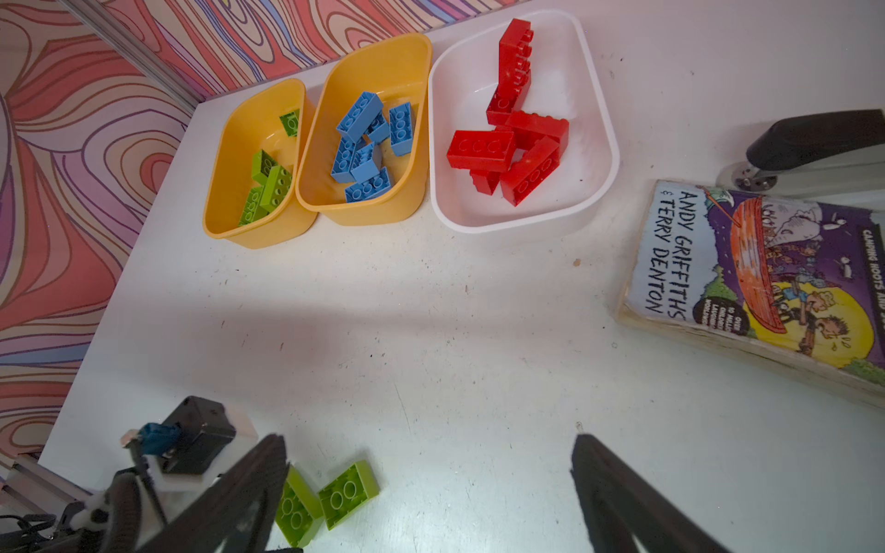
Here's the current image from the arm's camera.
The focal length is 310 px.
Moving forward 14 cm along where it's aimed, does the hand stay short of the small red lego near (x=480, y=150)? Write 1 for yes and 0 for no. 1
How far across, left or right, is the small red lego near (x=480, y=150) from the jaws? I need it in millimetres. right 59
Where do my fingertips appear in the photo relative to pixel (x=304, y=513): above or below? above
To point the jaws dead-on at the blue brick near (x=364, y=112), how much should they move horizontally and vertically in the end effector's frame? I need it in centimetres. left 7.6, up 8.2
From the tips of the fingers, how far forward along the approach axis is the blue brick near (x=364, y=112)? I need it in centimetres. 39.6
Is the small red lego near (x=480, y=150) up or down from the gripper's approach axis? up
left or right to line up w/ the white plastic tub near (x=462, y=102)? right
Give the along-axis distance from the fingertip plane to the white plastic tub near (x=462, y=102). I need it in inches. 15.7
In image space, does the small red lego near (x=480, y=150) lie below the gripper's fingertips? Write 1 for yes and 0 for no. 0
